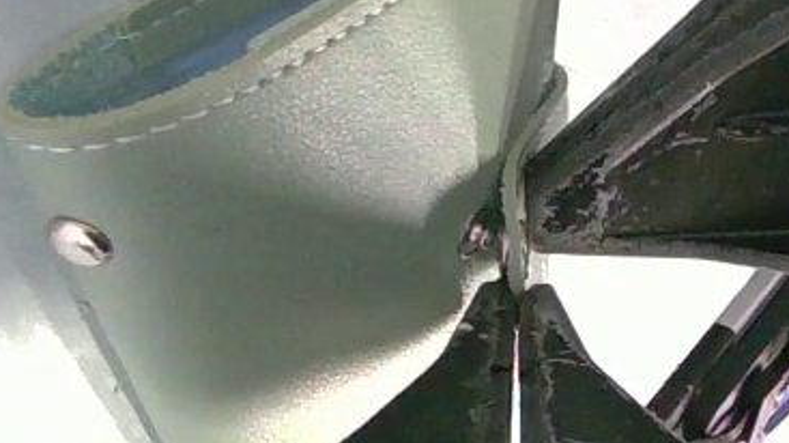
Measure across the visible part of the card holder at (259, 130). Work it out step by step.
True size ~ 7.1 cm
Edge pixels: (82, 298), (551, 67)
Size in pixels = sqrt((551 - 82)**2 + (298 - 67)**2) = 523 px
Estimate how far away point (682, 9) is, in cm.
20.8
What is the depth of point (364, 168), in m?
0.112
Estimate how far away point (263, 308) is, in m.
0.111
